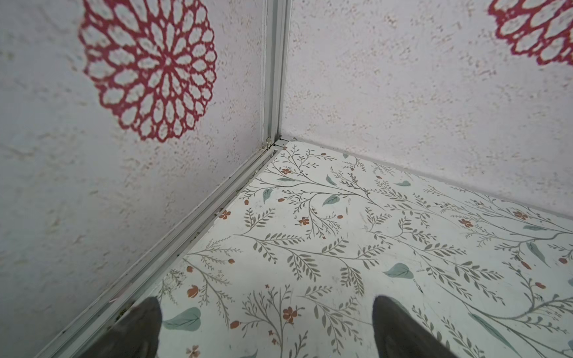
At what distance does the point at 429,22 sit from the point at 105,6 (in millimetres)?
405

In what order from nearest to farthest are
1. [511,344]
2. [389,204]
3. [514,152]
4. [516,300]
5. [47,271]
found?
[47,271]
[511,344]
[516,300]
[389,204]
[514,152]

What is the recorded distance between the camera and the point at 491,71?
1.132 ft

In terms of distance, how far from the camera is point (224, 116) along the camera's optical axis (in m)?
0.37

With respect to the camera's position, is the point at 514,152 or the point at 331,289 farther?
the point at 514,152

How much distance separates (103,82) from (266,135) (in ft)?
1.12

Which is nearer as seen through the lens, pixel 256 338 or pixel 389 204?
pixel 256 338

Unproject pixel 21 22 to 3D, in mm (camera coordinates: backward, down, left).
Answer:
(-137, -100, 180)

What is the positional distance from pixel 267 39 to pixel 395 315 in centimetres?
43.6

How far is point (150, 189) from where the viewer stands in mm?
273

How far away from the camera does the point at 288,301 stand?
21.9 cm

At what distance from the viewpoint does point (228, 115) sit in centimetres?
38.0

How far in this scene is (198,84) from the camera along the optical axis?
299 millimetres

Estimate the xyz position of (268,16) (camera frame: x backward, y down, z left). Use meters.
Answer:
(-0.385, -0.263, 0.033)

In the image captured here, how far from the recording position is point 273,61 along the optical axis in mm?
430

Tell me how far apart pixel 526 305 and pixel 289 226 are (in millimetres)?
249

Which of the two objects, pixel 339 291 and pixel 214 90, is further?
pixel 214 90

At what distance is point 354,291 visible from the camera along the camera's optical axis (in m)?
0.23

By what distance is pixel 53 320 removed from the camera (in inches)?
7.94

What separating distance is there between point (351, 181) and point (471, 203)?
175mm

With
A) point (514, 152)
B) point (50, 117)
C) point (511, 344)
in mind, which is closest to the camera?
point (50, 117)

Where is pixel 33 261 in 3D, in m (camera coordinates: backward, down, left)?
(-0.178, 0.069, 0.226)

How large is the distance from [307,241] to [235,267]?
9.2cm
